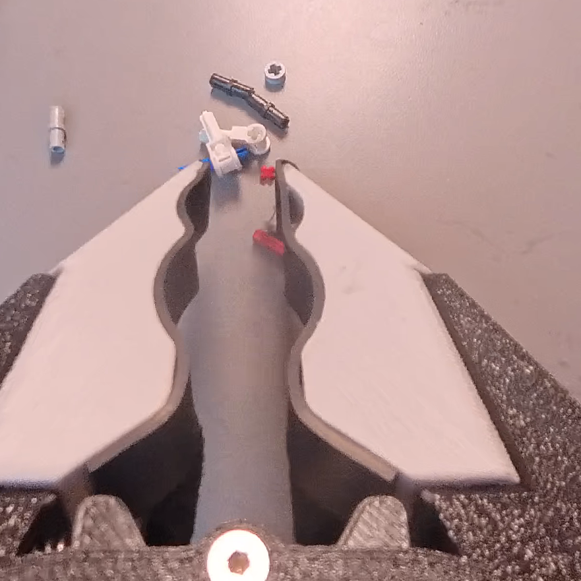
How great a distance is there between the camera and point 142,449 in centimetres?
6.9

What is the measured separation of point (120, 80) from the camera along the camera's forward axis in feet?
0.600

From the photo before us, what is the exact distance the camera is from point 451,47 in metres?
0.181

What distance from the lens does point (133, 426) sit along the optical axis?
0.071m

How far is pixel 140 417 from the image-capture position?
0.072 m

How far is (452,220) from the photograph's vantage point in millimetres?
167

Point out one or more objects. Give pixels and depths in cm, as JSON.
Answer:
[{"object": "red pin", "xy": [268, 241], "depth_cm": 16.3}]

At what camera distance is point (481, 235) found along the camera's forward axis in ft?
0.544

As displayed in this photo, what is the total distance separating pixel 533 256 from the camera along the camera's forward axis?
16.4cm
